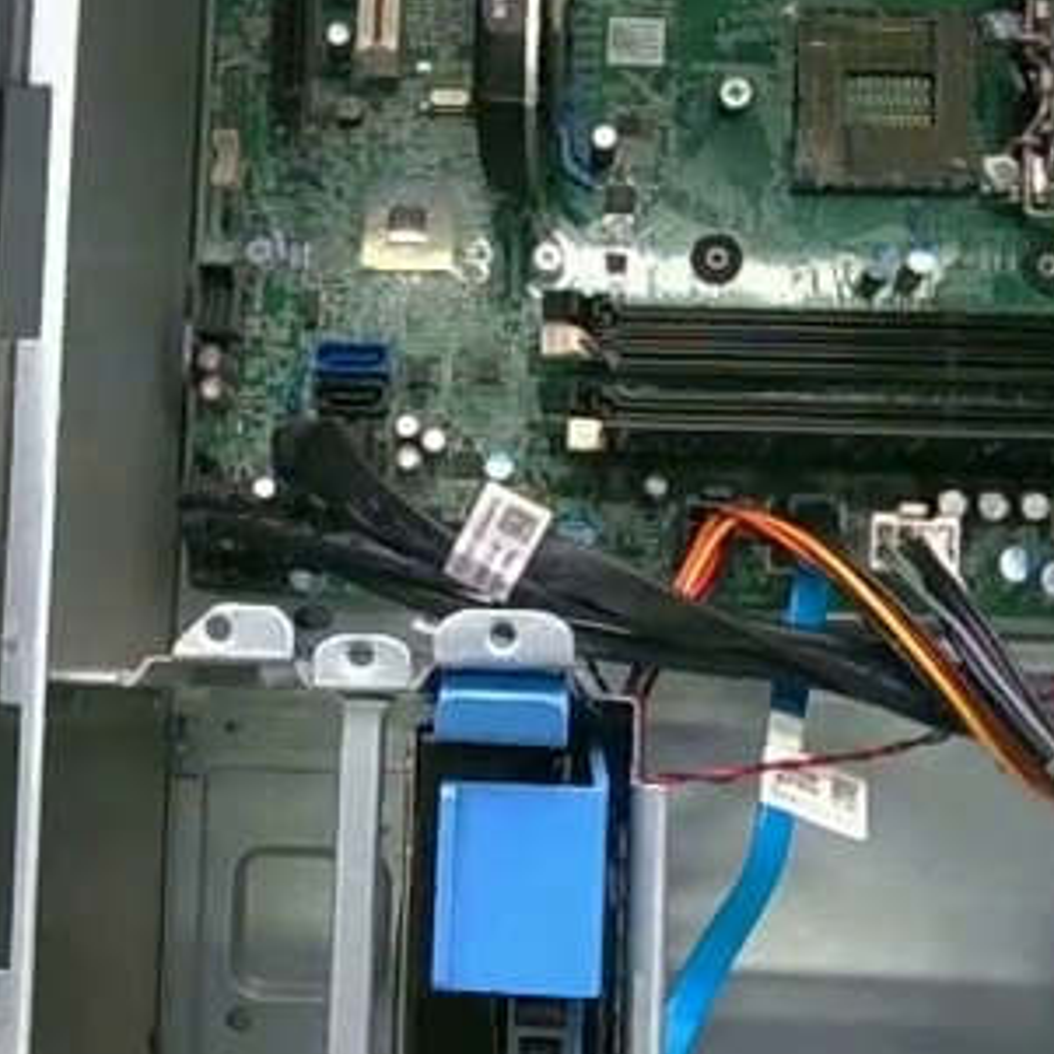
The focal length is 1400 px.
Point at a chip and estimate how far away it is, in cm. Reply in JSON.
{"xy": [887, 82], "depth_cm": 31.7}
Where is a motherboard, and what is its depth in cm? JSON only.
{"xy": [639, 194], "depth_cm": 31.9}
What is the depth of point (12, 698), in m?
0.168
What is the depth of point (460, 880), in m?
0.174
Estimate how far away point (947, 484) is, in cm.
30.4
